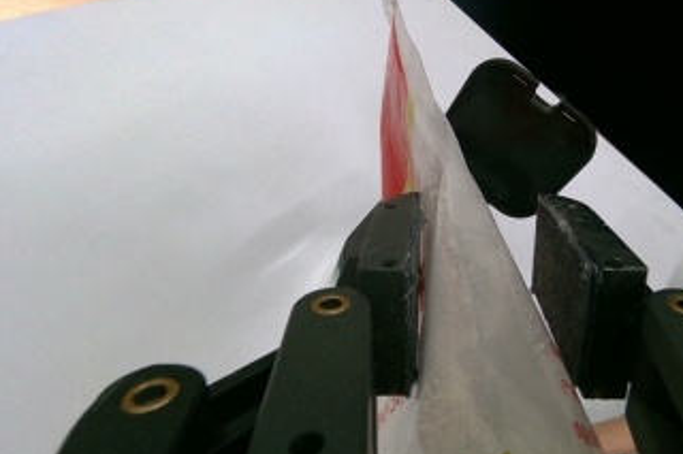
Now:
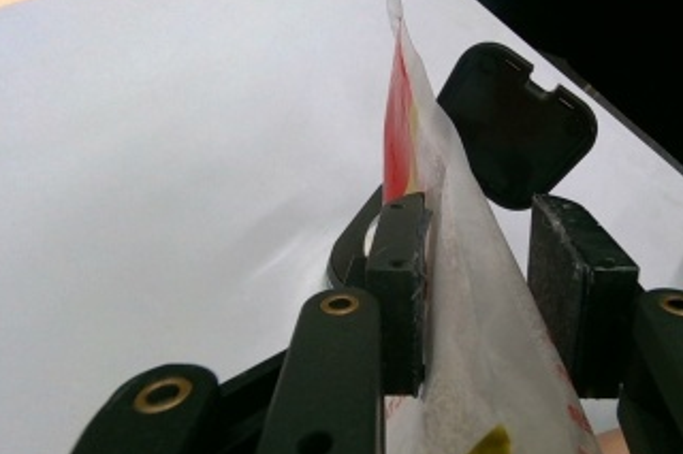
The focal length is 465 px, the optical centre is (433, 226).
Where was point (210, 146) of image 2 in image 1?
[227, 149]
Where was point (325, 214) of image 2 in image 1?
[333, 219]
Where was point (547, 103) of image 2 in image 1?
[551, 116]
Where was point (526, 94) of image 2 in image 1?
[532, 107]
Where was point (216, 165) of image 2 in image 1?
[232, 167]
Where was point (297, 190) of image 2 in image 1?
[308, 195]
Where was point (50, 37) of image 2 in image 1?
[84, 42]
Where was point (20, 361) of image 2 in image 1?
[35, 340]
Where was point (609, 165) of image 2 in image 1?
[605, 189]
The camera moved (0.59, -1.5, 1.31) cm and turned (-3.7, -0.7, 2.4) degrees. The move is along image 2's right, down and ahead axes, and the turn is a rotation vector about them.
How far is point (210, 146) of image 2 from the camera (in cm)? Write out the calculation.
Match in image 1: (227, 149)
Lens distortion: small
Corrected for the turn = (227, 149) rotated by (3.7, 0.7, -2.4) degrees = (228, 127)
Parallax in y = 127 - 146 = -19 px
Pixels from centre = 127 - 226 = -99 px
Depth = (focal length * move down - pixels from centre * move ahead) / parallax = (465 * (-1.5) - (-99) * 1.31) / (-19) = (-697.5 - (-129.69)) / (-19) = -567.81 / (-19) = 29.9 cm
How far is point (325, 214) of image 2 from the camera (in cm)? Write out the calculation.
Match in image 1: (333, 219)
Lens distortion: small
Corrected for the turn = (333, 219) rotated by (3.7, 0.7, -2.4) degrees = (338, 193)
Parallax in y = 193 - 214 = -21 px
Pixels from centre = 193 - 226 = -33 px
Depth = (focal length * move down - pixels from centre * move ahead) / parallax = (465 * (-1.5) - (-33) * 1.31) / (-21) = (-697.5 - (-43.23)) / (-21) = -654.27 / (-21) = 31.2 cm
